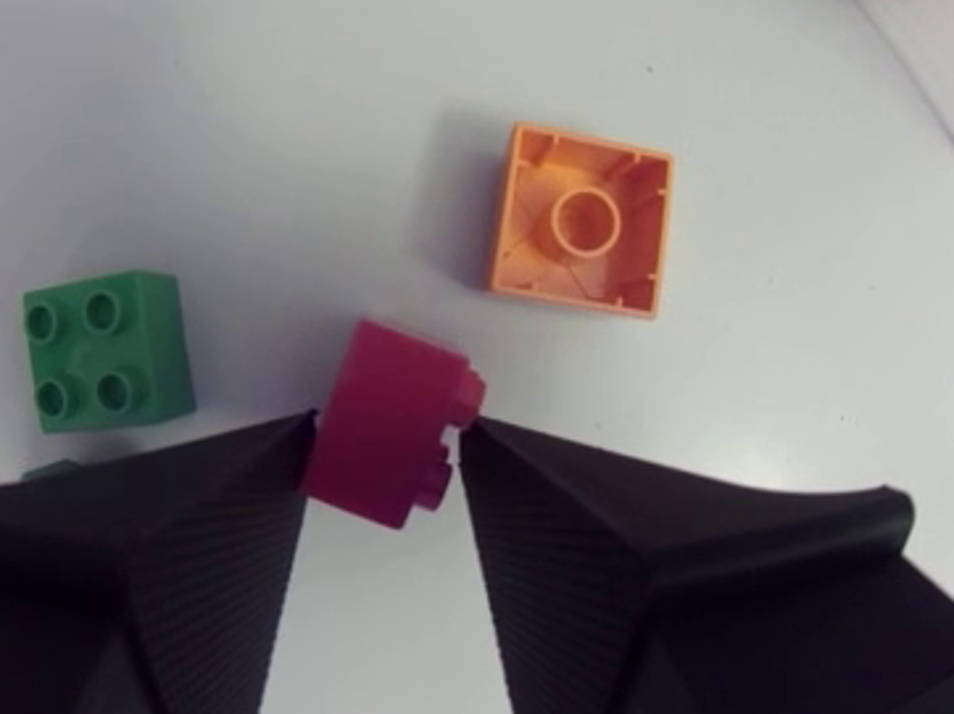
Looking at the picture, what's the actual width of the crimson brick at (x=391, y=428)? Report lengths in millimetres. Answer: 22 mm
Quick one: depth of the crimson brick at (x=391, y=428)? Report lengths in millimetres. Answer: 97 mm
